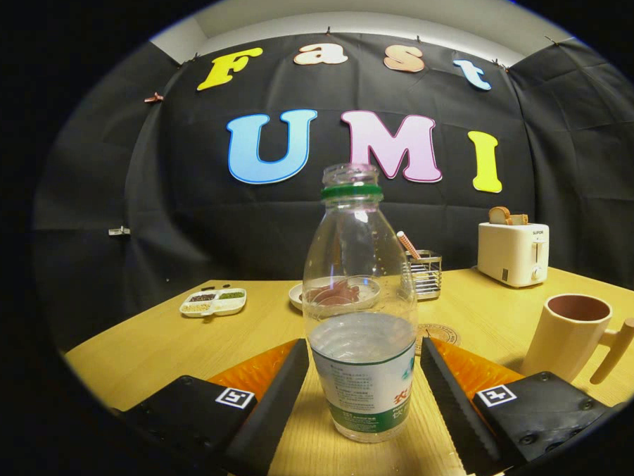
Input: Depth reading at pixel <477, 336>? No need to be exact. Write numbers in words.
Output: two hundred thirty-seven millimetres
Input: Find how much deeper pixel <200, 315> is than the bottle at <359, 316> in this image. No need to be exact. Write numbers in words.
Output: two hundred ninety-six millimetres
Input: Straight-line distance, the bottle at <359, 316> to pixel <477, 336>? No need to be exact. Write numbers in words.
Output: two hundred sixty-three millimetres
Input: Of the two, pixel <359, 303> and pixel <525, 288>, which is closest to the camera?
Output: pixel <359, 303>
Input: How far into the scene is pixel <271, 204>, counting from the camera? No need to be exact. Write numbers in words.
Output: six hundred ninety-nine millimetres
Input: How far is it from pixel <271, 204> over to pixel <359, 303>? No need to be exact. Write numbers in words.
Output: six hundred thirty-four millimetres
